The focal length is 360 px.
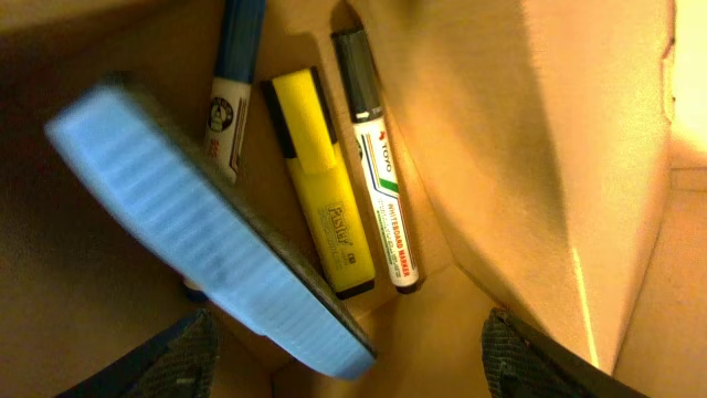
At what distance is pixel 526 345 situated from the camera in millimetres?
73

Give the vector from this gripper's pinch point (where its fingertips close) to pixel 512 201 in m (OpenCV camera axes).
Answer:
(0.052, -0.033, 0.021)

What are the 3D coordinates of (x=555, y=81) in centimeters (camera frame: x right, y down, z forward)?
(4.5, -2.7, 8.0)

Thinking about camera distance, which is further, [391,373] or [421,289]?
[421,289]

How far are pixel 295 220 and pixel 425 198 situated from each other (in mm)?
72

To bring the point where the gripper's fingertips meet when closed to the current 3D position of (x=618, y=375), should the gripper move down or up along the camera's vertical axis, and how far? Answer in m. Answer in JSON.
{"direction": "down", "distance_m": 0.035}

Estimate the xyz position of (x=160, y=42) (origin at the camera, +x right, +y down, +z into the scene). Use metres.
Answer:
(-0.075, -0.061, 0.137)

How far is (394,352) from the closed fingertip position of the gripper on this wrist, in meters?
0.104

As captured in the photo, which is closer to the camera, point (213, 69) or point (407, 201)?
point (213, 69)

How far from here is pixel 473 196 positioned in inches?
5.59

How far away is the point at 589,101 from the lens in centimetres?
9.5

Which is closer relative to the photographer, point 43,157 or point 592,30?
point 592,30

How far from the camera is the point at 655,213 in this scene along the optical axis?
0.552 feet

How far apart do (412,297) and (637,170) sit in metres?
0.125

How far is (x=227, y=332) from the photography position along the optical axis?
0.621 feet

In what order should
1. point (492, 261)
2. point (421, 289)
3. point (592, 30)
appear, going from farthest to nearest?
point (421, 289) → point (492, 261) → point (592, 30)

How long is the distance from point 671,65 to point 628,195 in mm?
75

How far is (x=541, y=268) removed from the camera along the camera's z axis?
12.1 cm

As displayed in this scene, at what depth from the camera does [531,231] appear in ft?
0.376

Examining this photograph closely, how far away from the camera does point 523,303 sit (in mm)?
152

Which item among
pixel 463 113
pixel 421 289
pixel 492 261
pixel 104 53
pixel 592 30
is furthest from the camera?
pixel 421 289

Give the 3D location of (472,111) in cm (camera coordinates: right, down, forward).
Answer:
(3.5, -2.7, 10.8)

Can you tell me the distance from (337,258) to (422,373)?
0.069 meters

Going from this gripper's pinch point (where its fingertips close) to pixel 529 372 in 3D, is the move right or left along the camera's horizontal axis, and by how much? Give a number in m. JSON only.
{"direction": "right", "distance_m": 0.036}

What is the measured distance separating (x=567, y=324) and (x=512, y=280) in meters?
0.027

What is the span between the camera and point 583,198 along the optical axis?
3.92 inches
